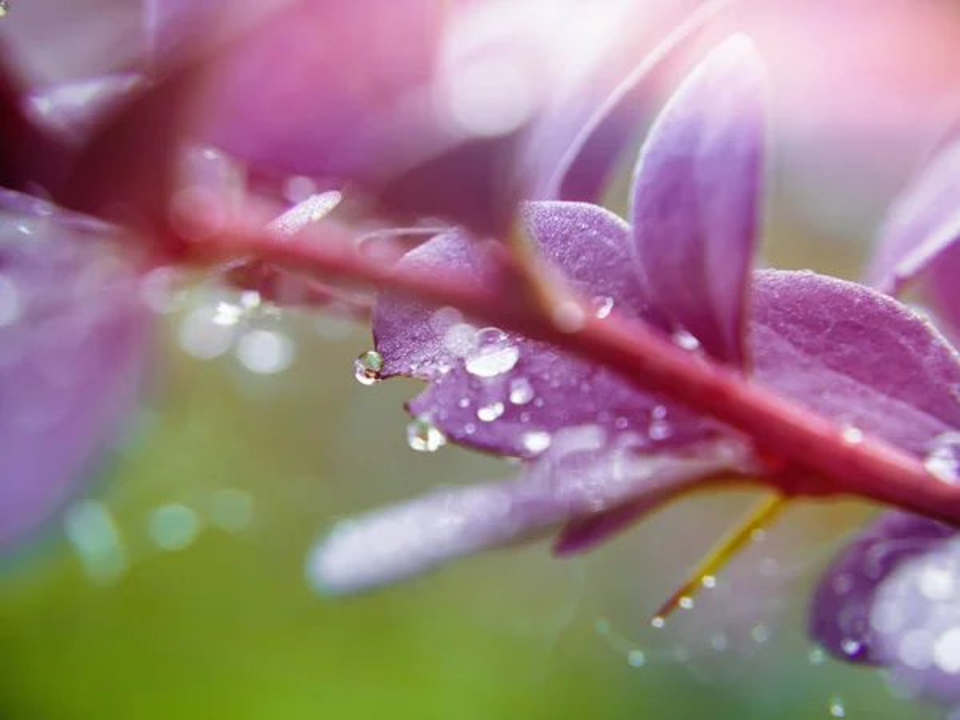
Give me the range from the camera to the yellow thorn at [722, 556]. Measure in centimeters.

7

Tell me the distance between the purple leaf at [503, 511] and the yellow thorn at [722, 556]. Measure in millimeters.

12

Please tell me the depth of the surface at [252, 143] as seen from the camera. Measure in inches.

2

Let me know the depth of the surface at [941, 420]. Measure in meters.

0.06

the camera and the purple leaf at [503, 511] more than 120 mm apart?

No

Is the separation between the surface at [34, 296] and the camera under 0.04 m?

No

